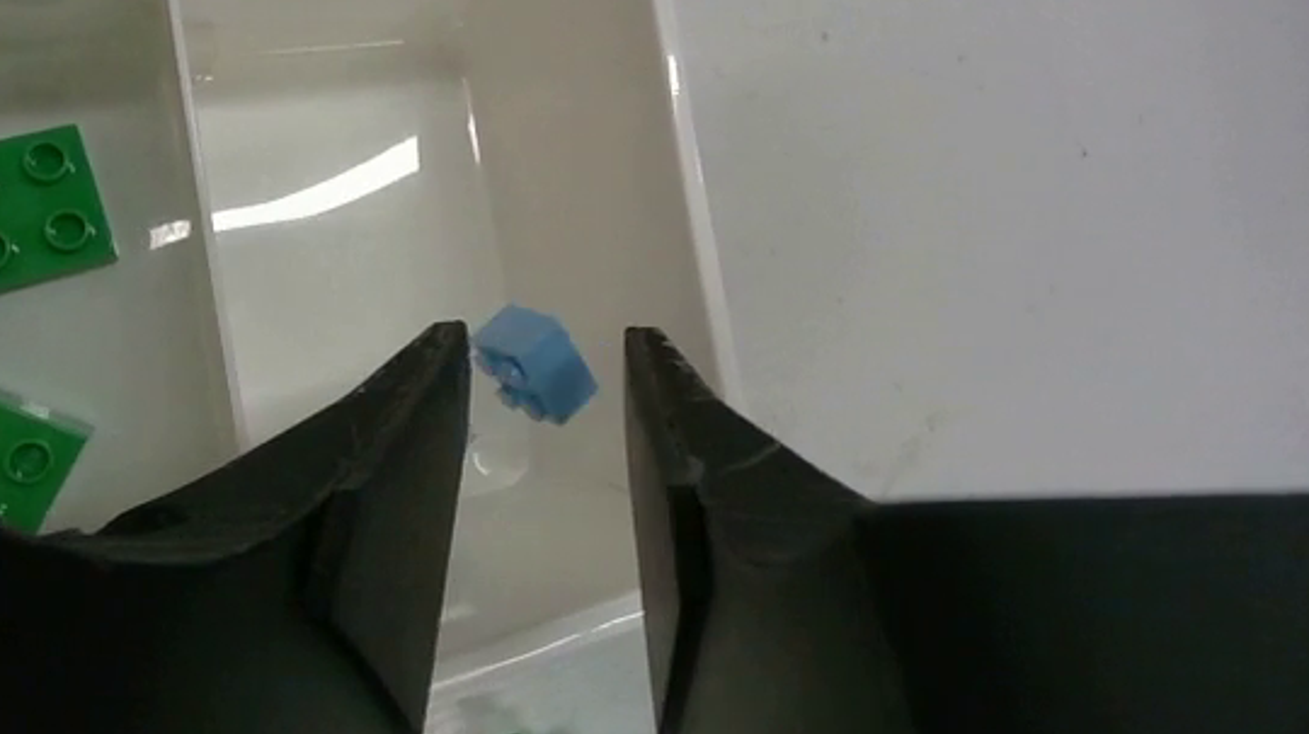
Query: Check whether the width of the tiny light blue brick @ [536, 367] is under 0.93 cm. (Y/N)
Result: N
